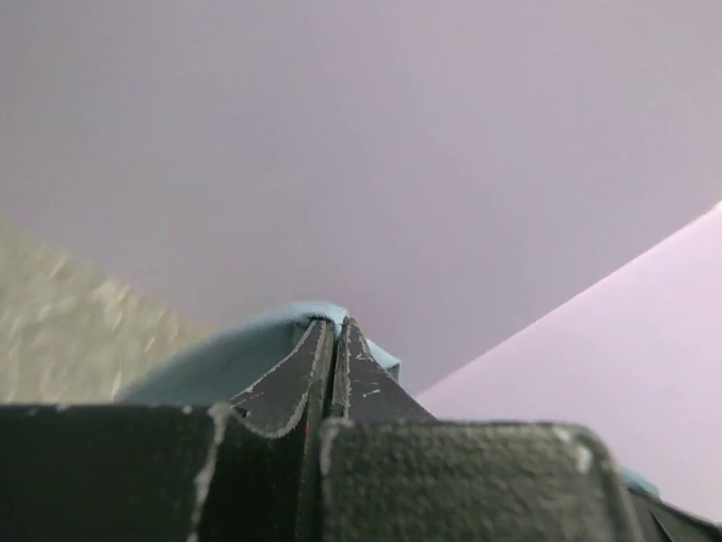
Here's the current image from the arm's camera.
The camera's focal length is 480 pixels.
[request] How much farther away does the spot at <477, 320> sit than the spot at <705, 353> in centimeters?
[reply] 18.7 cm behind.
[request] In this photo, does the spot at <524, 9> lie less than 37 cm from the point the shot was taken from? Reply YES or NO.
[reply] NO.
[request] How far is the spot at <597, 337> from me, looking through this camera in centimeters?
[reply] I'd say 94.7 cm.
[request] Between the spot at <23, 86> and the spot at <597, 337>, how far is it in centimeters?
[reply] 102.1 cm
